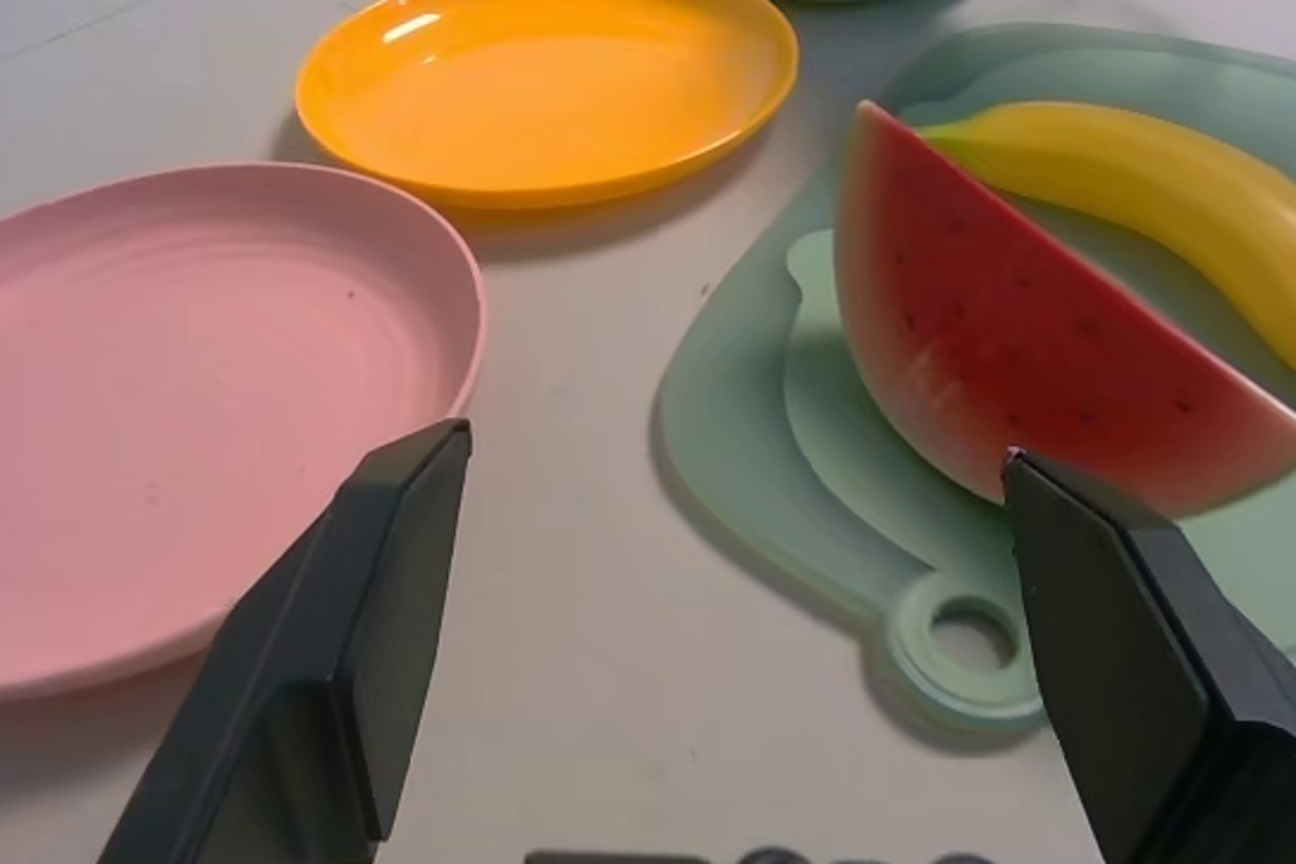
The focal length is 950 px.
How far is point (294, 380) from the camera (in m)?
0.284
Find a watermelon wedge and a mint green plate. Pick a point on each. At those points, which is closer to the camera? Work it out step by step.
Watermelon wedge: pixel (996, 344), depth ≈ 22.0 cm
Mint green plate: pixel (779, 445), depth ≈ 25.8 cm
Depths: 22.0 < 25.8
Closer to the camera: watermelon wedge
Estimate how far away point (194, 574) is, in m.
0.237
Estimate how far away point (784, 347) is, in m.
0.284
